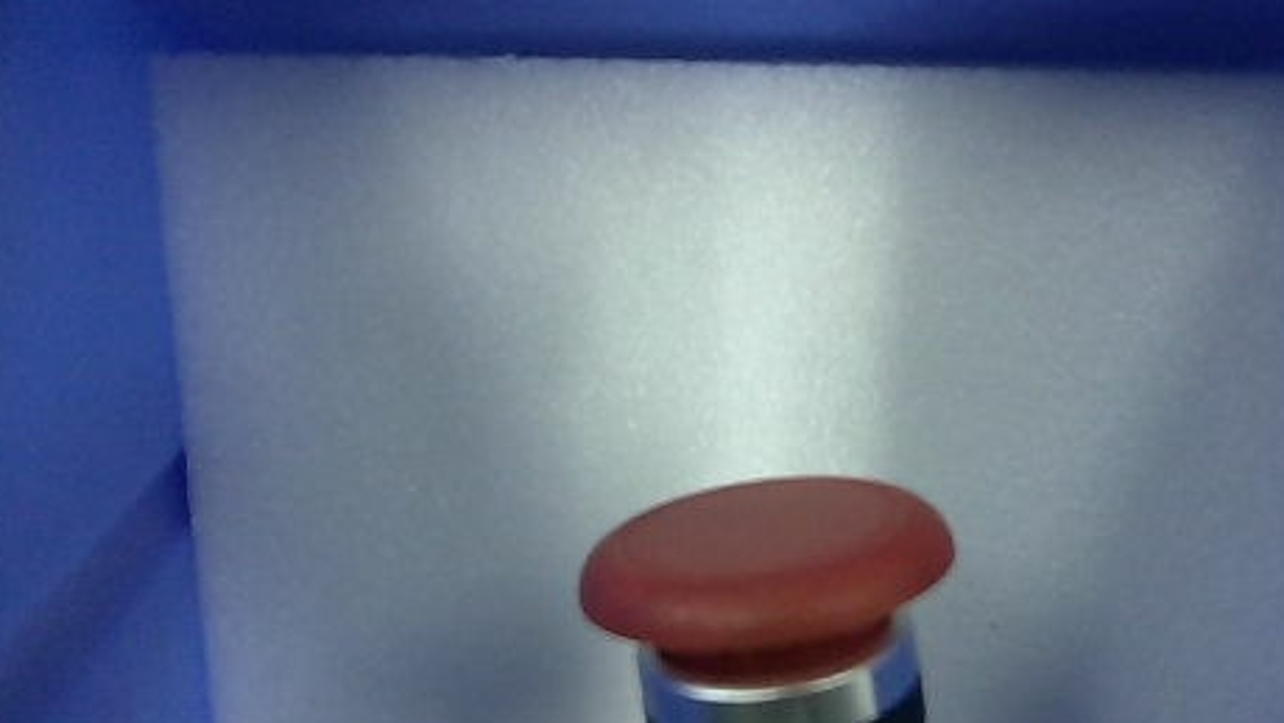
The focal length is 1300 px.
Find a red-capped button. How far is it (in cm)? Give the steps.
Pixel: (757, 582)
Endpoints: (581, 579), (939, 579)
Size in pixels = 939 − 581 = 358 px
Physical size ≈ 3.9 cm
Distance from the camera = focal length × physical size / size in pixels = 1300 × 3.9 / 358 = 14.2 cm
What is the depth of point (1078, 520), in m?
0.197
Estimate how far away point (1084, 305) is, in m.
0.188
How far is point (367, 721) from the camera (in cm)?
19.1
